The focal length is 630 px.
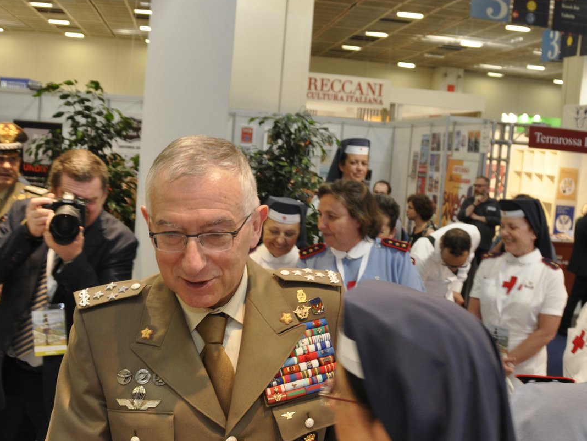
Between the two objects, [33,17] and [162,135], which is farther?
[33,17]

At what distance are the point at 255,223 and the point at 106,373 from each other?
1.40 ft

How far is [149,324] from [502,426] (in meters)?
0.73

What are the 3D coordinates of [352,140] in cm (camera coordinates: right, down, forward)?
(47, -64, 509)

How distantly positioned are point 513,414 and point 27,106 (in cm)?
1034

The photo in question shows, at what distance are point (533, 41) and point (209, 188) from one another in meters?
17.1

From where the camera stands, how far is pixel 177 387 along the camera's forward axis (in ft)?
4.09

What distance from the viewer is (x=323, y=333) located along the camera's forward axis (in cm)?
143

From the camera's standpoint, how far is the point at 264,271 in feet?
4.78

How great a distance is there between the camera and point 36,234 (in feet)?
7.40

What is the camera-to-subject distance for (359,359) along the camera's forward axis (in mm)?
845

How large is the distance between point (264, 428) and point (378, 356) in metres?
0.55

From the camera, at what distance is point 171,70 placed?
3760mm

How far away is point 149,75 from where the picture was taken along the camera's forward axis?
3.82 metres

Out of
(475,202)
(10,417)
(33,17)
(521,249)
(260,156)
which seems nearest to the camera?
(10,417)

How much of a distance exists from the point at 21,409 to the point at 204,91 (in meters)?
2.04

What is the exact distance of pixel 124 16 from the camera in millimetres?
16187

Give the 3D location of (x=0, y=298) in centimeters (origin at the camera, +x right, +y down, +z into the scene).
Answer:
(-117, 31, 251)

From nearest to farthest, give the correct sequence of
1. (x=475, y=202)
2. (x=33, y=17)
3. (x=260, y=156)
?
1. (x=260, y=156)
2. (x=475, y=202)
3. (x=33, y=17)

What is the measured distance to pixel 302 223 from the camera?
3937 millimetres

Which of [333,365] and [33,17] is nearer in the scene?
[333,365]

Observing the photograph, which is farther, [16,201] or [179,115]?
[179,115]

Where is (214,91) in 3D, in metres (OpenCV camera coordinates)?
(-0.48, -0.78, 3.77)
